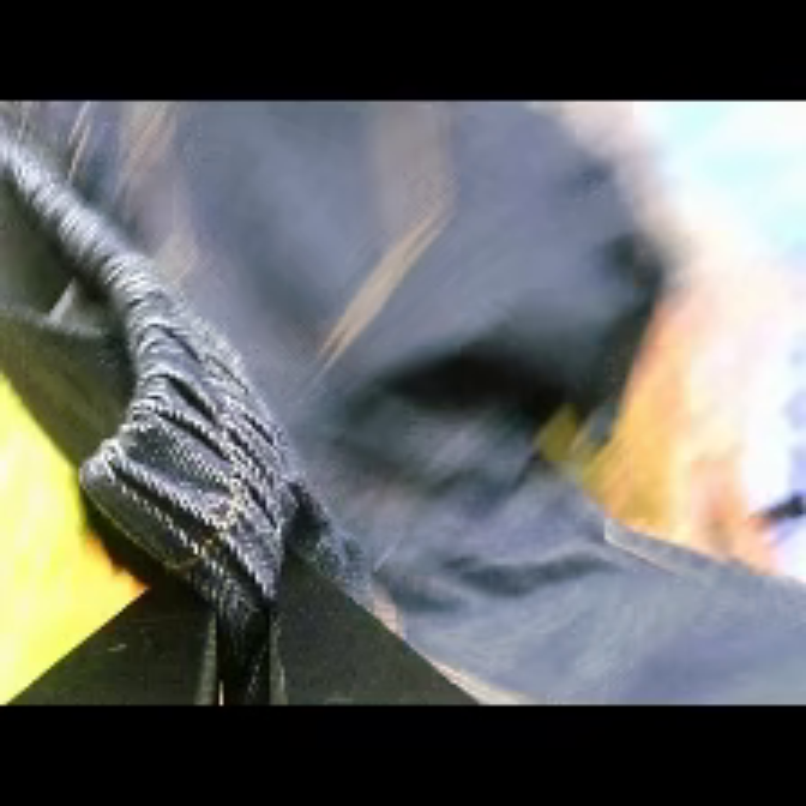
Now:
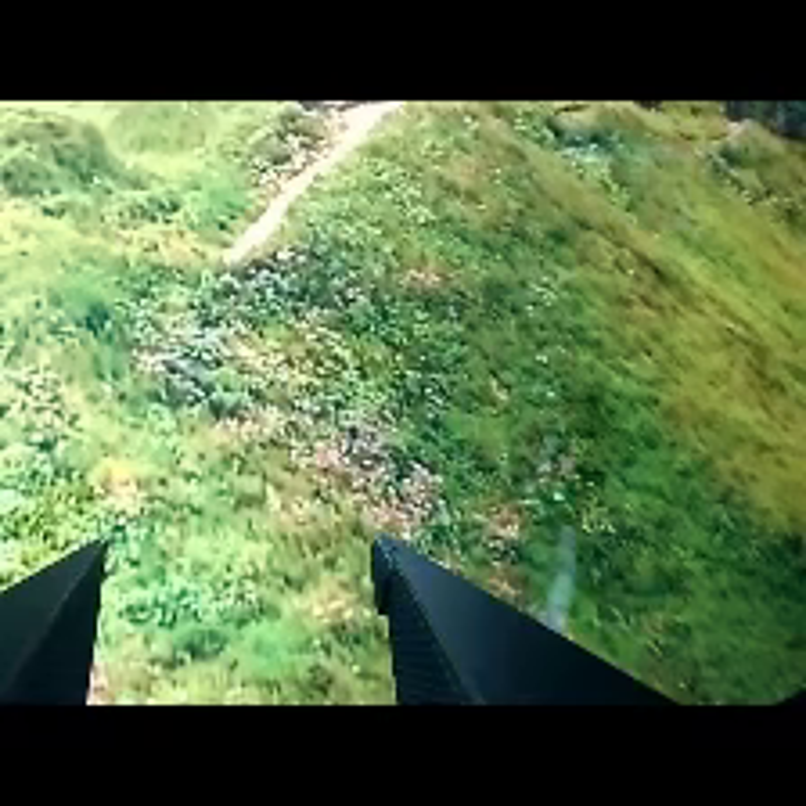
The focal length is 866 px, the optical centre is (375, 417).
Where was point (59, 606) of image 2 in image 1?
on the gripper
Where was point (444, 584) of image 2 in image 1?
on the gripper
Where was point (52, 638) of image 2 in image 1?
on the gripper
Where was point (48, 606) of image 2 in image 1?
on the gripper
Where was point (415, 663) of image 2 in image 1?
on the gripper
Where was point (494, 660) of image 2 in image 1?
on the gripper
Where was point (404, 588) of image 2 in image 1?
on the gripper
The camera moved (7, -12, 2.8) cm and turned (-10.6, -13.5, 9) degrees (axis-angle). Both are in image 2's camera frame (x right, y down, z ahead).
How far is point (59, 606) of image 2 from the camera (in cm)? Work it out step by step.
Match in image 1: it moves with the camera, so can't triangulate
Depth by eye ≈ 12.9 cm
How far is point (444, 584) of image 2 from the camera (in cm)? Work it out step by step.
Match in image 1: it moves with the camera, so can't triangulate
Depth by eye ≈ 13.8 cm
